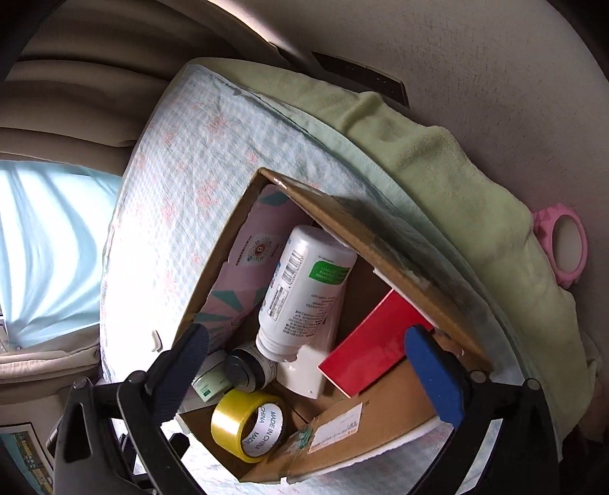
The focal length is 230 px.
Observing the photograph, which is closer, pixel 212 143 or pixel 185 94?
pixel 212 143

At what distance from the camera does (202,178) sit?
0.992 feet

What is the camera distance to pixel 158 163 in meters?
0.37

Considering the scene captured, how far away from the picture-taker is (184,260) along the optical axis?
1.086 ft

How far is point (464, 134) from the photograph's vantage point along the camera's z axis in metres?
0.30

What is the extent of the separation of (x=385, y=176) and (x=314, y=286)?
115 millimetres

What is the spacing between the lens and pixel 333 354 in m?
0.18

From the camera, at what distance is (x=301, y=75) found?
25.2cm

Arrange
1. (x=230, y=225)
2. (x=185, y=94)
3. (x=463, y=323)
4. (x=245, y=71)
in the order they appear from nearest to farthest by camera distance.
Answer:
(x=463, y=323)
(x=230, y=225)
(x=245, y=71)
(x=185, y=94)

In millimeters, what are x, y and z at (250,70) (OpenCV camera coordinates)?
(-88, -307, 276)

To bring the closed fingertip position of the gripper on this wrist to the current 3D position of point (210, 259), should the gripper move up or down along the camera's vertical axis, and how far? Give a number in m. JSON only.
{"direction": "up", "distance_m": 0.038}

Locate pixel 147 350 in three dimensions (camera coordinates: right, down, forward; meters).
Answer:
(-0.396, 0.225, 0.460)

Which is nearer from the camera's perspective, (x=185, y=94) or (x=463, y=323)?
(x=463, y=323)

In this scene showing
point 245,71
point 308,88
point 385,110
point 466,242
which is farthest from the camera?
point 245,71

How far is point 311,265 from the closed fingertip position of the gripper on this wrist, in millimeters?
38

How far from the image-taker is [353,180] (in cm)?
19.0

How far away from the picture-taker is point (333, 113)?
21.5 cm

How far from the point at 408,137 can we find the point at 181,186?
33.0cm

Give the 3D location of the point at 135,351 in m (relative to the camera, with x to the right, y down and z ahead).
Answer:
(-0.489, 0.263, 0.508)

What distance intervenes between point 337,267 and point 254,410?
0.608 feet

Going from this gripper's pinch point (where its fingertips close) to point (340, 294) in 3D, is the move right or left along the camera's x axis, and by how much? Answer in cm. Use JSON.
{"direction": "right", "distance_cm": 3.0}

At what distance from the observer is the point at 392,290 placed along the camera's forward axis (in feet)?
0.50

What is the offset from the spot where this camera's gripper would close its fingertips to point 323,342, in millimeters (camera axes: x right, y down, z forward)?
(17, 39, 78)

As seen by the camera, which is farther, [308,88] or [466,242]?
[308,88]

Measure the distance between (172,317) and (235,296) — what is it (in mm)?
260

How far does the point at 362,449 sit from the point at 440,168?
0.765 feet

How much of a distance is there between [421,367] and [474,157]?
1.472ft
